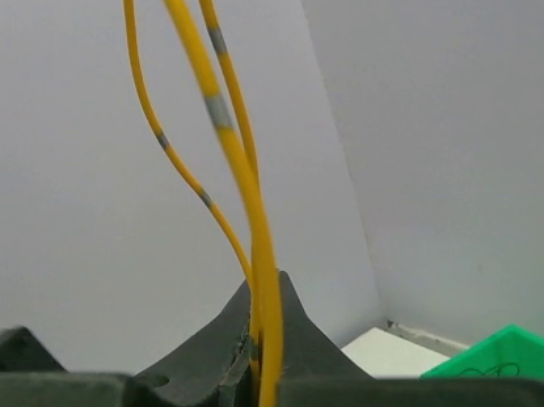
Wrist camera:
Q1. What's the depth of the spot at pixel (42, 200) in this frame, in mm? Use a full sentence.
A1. The estimated depth of the spot at pixel (42, 200) from the camera is 606 millimeters.

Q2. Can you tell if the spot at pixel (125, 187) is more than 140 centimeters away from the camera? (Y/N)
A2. N

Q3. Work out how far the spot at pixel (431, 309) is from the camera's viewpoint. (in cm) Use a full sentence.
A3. The camera sees the spot at pixel (431, 309) at a depth of 79.1 centimeters.

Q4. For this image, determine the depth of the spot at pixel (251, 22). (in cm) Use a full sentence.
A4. In camera coordinates, the spot at pixel (251, 22) has a depth of 73.0 centimeters.

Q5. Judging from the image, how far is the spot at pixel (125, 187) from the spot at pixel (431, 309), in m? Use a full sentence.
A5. The 3D distance between the spot at pixel (125, 187) and the spot at pixel (431, 309) comes to 0.489 meters.

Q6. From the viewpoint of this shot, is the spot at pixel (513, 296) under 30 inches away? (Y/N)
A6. Y

